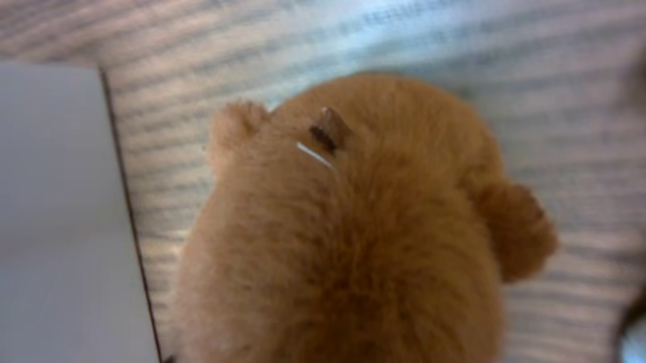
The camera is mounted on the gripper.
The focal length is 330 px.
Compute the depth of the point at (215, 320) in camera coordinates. 63 millimeters.
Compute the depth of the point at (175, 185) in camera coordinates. 132 millimeters.
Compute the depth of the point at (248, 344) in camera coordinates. 61 millimeters.
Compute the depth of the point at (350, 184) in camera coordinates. 71 millimeters.
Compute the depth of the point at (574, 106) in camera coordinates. 98 millimeters.
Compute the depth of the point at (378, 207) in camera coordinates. 69 millimeters.
